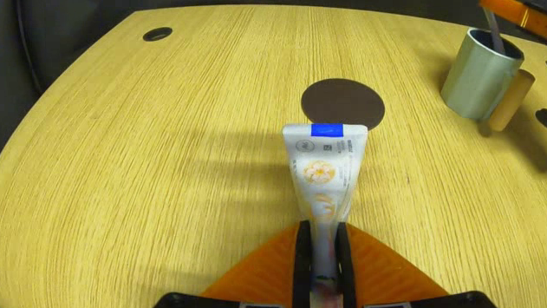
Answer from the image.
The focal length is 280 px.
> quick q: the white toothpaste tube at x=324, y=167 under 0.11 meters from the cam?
no
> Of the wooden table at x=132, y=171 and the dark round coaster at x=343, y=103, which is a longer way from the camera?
the dark round coaster
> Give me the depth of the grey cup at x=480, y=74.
24.3 centimeters
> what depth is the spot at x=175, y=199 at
23.7 centimeters
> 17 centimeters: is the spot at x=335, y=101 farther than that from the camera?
yes
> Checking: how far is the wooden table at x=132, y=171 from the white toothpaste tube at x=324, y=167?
20.6 centimeters
